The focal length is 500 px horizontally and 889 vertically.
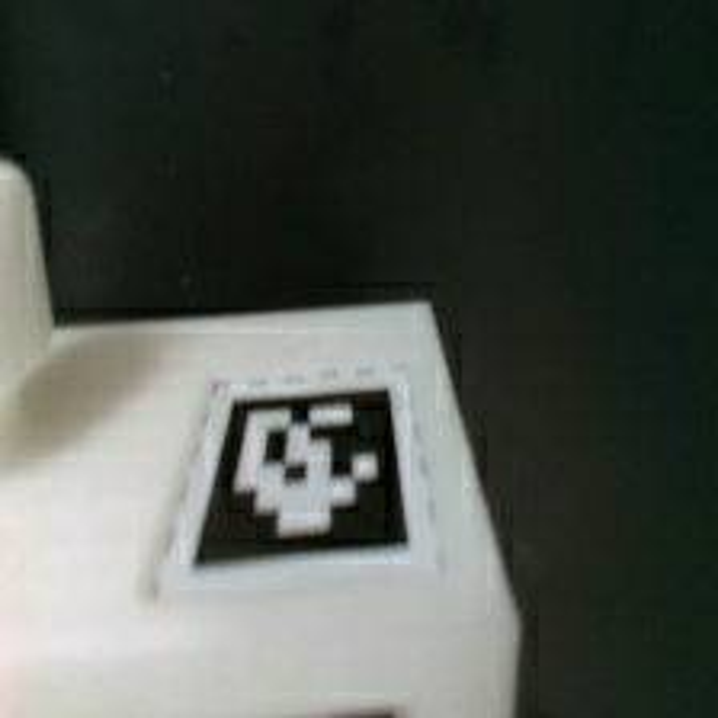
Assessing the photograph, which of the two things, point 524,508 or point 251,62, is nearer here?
point 251,62

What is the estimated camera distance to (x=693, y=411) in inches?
5.74

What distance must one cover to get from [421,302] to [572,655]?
0.085 m

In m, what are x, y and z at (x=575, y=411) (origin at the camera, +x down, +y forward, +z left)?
(0.009, 0.144, -0.060)

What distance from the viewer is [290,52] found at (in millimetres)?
119

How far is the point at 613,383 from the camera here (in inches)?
5.60

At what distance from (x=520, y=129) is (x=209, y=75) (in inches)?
2.98

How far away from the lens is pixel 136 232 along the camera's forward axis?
127 mm

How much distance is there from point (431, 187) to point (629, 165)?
51 millimetres

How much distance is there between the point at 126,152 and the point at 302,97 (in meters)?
0.043

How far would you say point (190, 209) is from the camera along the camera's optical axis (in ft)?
0.414

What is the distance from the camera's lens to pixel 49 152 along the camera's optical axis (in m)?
0.122

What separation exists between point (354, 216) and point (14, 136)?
0.268 ft

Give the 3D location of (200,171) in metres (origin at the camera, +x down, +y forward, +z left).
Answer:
(-0.025, 0.124, 0.040)

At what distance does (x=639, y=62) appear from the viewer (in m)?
0.124

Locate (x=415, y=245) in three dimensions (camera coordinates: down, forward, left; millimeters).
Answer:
(-16, 131, -13)

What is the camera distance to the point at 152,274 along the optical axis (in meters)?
0.129

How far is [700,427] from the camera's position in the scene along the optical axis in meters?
0.147

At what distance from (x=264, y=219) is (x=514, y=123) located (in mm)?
64
